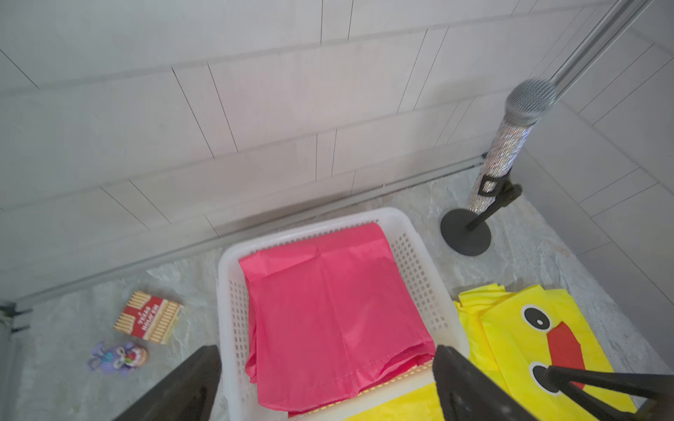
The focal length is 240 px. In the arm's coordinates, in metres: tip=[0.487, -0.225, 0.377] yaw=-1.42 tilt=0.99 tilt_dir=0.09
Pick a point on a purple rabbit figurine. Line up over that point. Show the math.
Purple rabbit figurine: at (118, 358)
Going straight down, the gripper lands at: (314, 358)
Error right in the image ≈ -0.300 m
Error up in the image ≈ 0.000 m
Image right, in the arm's axes = (cos(yaw), sin(yaw)) = (cos(-1.42), sin(-1.42)) = (0.150, -0.989)
Image up, in the arm's axes = (-sin(yaw), cos(yaw)) = (0.989, 0.150)
Move = error right × image right + error up × image up = -0.300 × (0.150, -0.989) + 0.000 × (0.989, 0.150) = (-0.045, 0.297) m
Target = tip + move = (0.487, -0.225) + (-0.045, 0.297) = (0.442, 0.072) m
Length of the move = √((-0.045)² + 0.297²) = 0.300 m
Already lined up (within 0.02 m)? 0.300 ≥ 0.02, so no
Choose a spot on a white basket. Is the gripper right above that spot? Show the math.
White basket: at (417, 269)
Going straight down, the gripper lands at: (314, 358)
Error right in the image ≈ 0.179 m
Error up in the image ≈ 0.127 m
Image right, in the arm's axes = (cos(yaw), sin(yaw)) = (cos(-1.42), sin(-1.42)) = (0.150, -0.989)
Image up, in the arm's axes = (-sin(yaw), cos(yaw)) = (0.989, 0.150)
Move = error right × image right + error up × image up = 0.179 × (0.150, -0.989) + 0.127 × (0.989, 0.150) = (0.152, -0.158) m
Target = tip + move = (0.487, -0.225) + (0.152, -0.158) = (0.639, -0.383) m
Length of the move = √(0.152² + (-0.158)²) = 0.219 m
Lined up (within 0.02 m)? 0.219 ≥ 0.02, so no
